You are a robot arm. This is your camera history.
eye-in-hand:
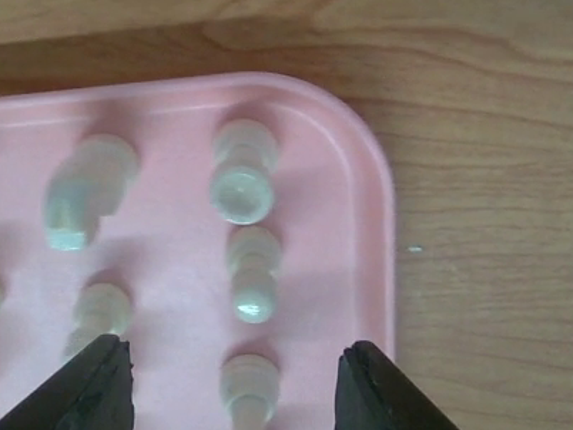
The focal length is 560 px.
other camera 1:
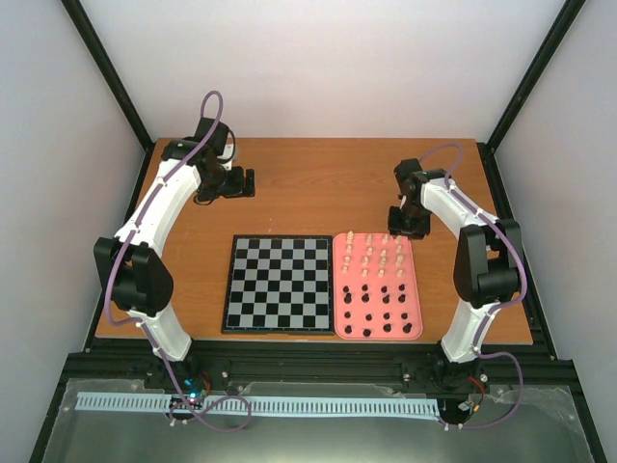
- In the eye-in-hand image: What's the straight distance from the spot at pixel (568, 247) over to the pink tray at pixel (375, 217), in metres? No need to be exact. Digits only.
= 0.06
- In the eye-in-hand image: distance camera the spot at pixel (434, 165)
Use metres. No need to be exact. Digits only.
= 0.15
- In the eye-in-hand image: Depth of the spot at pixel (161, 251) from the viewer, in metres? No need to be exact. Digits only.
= 0.15
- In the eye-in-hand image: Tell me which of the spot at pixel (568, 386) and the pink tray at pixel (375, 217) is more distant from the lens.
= spot at pixel (568, 386)
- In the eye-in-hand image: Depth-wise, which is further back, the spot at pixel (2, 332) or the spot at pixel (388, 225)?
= spot at pixel (2, 332)
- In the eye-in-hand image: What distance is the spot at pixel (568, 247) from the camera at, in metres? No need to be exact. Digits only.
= 0.16
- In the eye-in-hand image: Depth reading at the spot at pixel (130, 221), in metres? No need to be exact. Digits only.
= 0.15
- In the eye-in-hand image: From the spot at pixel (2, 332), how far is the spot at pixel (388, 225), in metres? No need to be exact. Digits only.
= 0.12
